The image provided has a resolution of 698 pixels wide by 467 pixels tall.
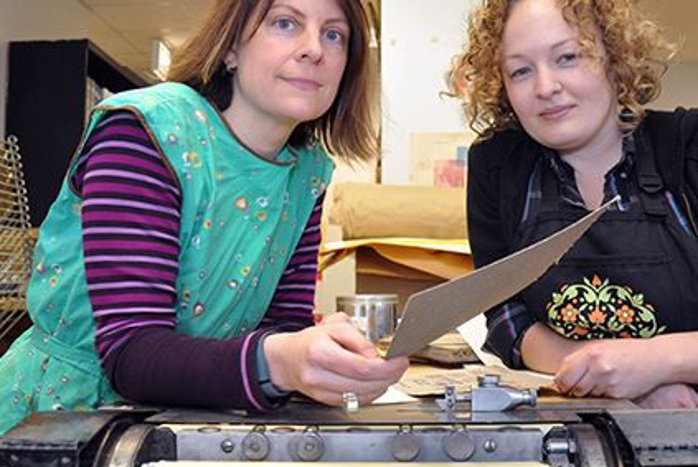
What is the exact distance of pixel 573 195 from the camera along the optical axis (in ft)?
3.69

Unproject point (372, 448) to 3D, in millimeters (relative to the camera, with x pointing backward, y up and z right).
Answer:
(-634, -195, 21)

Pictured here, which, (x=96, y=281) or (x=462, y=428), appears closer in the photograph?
(x=462, y=428)

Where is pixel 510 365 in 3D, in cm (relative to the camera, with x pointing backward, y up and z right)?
(-117, -22, 27)

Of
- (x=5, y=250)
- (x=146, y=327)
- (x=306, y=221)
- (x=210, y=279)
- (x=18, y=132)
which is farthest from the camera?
(x=18, y=132)

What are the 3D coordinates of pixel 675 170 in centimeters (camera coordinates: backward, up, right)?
(-105, 10, 50)

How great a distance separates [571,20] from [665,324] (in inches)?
19.3

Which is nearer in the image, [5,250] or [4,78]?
[5,250]

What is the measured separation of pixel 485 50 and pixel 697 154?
397 mm

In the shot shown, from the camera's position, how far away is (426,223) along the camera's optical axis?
1.85 metres

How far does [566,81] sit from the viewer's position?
107 centimetres

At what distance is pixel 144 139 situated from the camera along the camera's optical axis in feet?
2.89

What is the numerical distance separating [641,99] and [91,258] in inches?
34.7

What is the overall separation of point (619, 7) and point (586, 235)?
0.37 meters

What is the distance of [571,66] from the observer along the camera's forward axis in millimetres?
1083

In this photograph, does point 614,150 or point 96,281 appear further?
point 614,150

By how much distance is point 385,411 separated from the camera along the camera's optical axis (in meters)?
0.72

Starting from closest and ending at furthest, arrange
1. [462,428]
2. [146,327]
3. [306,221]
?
[462,428] → [146,327] → [306,221]

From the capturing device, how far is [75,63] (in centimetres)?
427

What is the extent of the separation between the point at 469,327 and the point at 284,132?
0.66 m

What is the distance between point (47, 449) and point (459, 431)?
1.12 ft

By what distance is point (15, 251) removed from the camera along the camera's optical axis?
1700 mm

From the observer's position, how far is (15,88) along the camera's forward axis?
171 inches
